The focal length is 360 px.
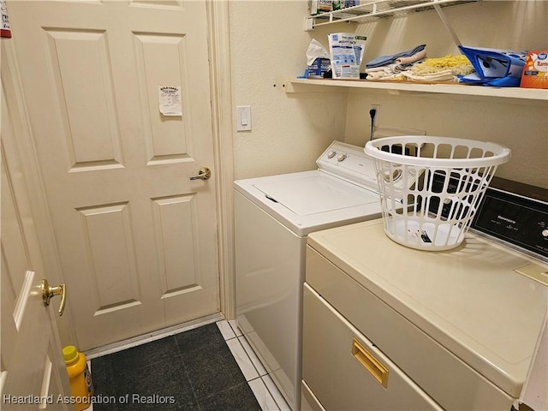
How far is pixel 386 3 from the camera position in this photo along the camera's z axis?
1.54 m

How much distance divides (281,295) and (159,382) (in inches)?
31.1

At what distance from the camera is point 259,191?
5.79 ft

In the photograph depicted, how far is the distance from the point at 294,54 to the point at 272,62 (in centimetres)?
13

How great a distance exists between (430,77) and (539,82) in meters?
0.37

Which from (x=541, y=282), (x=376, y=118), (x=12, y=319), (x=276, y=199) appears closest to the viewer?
(x=12, y=319)

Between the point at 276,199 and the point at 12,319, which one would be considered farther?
the point at 276,199

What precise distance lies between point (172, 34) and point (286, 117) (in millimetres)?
701

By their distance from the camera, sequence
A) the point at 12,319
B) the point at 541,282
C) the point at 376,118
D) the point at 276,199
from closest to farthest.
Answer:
the point at 12,319 < the point at 541,282 < the point at 276,199 < the point at 376,118

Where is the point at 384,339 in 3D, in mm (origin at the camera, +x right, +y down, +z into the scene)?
(311, 375, 1022)

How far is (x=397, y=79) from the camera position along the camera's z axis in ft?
4.67

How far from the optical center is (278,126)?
2.01m

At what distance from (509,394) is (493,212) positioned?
71 cm

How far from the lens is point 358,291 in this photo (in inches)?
43.3

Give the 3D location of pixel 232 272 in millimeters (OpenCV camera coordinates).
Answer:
(-245, 397, 2154)

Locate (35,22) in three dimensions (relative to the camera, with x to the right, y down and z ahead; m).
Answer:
(-0.95, -0.73, 1.45)

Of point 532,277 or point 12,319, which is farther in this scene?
point 532,277

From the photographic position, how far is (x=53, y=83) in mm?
1539

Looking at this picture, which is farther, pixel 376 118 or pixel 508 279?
pixel 376 118

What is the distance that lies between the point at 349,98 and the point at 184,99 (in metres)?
0.96

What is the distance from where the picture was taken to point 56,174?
165 centimetres

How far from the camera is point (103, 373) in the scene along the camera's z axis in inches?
72.4

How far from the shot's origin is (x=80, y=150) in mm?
1669
